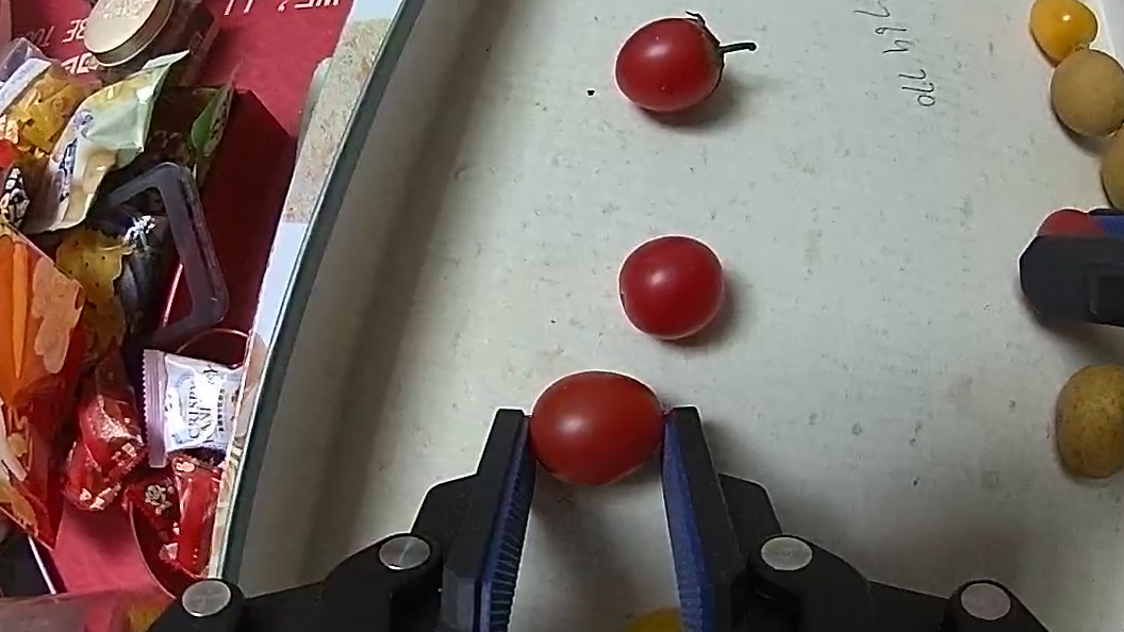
Query: If this photo were printed on clear film and viewed from the front, would the red cherry tomato located at (594, 428) be on the right or left of the tan fruit located at (1091, 87)? Answer in JSON.
Result: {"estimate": "left"}
Query: Suppose a robot drags the tan fruit located at (1091, 87) a little to the right. Relative to the image, is that away from the centre or toward the centre? Answer in JSON.
Result: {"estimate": "away from the centre"}
Query: If arms enter from the left and right edges of the photo and the nearer arm always does the grasp, should the right arm take the white tray located at (878, 376)? Answer in JSON.
Result: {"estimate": "yes"}
